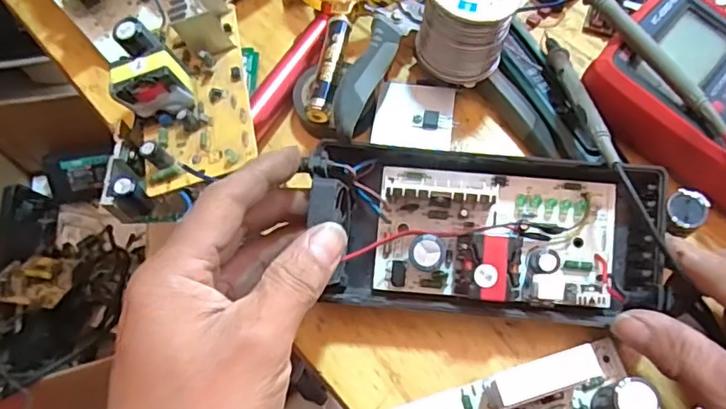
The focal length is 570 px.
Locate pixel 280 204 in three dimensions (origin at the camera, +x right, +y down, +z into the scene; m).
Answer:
(-0.041, 0.000, 0.298)

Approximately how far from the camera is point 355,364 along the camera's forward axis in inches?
11.83

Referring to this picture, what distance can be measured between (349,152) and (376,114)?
54mm

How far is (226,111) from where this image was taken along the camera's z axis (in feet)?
1.077

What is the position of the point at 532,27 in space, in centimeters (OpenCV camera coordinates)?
(11.8, -12.3, 38.3)

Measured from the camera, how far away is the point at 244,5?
1.345 feet

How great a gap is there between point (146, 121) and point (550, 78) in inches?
9.49

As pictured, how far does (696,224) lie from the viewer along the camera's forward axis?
276 mm

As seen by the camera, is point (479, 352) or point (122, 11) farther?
point (122, 11)

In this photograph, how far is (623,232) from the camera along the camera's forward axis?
11.58 inches

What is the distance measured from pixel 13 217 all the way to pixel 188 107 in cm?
69.2

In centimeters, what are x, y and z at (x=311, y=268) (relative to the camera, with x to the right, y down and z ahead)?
(-2.1, 2.8, 24.6)

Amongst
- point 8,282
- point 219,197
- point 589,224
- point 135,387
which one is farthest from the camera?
point 8,282

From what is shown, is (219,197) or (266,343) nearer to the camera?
(266,343)

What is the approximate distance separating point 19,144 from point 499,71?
2.657 feet

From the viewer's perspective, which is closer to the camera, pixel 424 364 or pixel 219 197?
pixel 219 197

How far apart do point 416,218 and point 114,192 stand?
0.164 metres

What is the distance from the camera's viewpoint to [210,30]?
341 millimetres

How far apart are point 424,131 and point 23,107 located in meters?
0.778

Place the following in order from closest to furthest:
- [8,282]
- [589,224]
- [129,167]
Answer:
[589,224] < [129,167] < [8,282]

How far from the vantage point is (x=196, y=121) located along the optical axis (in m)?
0.326

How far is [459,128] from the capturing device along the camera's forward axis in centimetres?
35.5

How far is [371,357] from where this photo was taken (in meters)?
0.301
